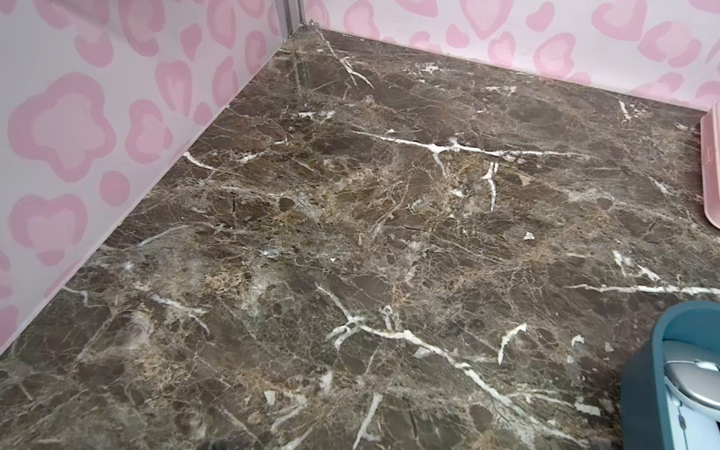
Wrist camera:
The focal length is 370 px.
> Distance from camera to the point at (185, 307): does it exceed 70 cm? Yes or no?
no
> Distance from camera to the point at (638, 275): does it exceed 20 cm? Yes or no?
yes
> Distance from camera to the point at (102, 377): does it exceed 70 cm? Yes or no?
no
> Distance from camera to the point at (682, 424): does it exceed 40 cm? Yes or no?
no
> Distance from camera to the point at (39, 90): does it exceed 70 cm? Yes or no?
no
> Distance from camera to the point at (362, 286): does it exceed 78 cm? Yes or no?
no
